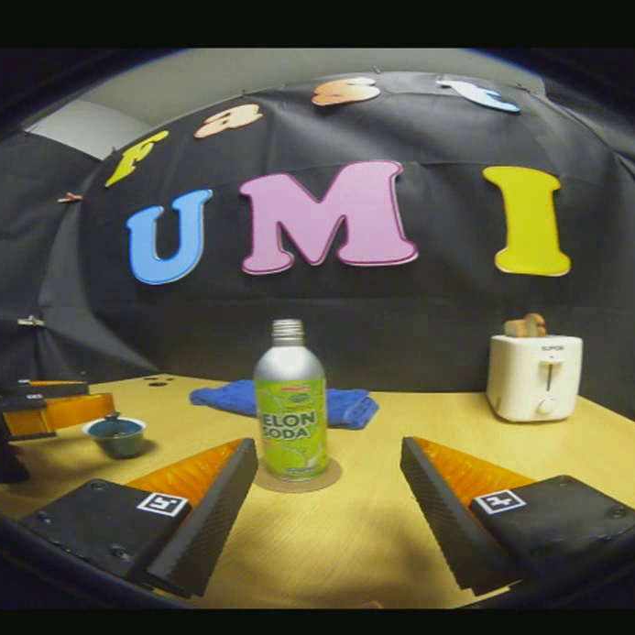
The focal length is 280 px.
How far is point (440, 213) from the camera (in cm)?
48.2
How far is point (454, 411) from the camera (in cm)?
46.4
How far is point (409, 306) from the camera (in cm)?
56.7
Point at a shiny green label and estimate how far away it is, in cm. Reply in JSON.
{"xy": [291, 402], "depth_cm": 24.9}
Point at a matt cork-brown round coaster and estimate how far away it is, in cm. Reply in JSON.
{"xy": [330, 479], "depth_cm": 26.5}
